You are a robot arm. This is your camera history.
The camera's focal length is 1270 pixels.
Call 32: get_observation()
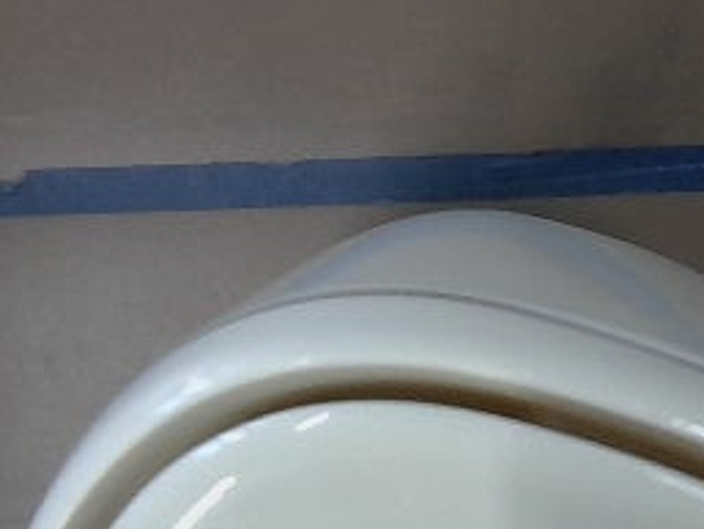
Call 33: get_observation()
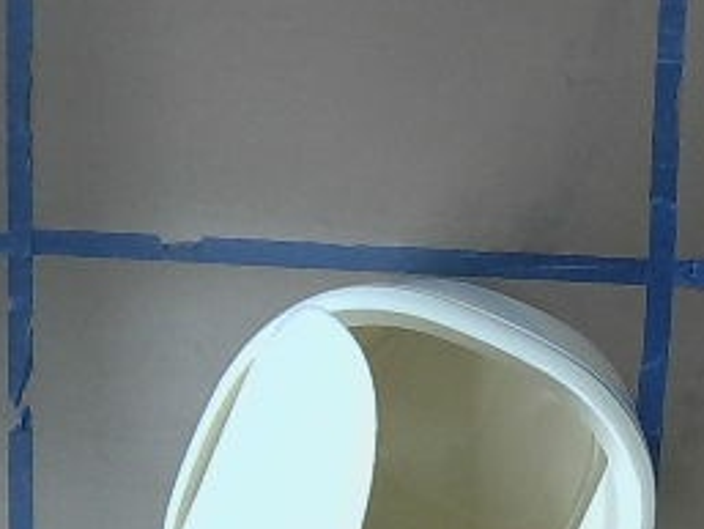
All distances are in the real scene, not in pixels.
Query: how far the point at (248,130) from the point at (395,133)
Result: Straight line: 56 millimetres.
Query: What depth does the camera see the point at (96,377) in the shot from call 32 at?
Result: It's about 295 millimetres away.
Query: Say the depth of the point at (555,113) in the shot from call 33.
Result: Roughly 466 millimetres from the viewpoint.
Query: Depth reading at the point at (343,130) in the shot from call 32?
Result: About 275 millimetres from the camera.
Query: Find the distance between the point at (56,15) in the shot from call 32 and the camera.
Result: About 281 millimetres.
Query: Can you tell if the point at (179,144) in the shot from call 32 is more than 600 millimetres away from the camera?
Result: No
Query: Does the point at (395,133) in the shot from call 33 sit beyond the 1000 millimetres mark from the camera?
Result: No
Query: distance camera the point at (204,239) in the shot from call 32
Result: I'd say 285 millimetres.
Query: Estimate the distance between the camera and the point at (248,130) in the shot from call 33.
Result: Its depth is about 491 millimetres.
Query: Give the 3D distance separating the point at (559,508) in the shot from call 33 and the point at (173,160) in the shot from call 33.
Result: That's roughly 196 millimetres.
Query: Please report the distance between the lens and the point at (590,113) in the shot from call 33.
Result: It's roughly 464 millimetres from the lens.
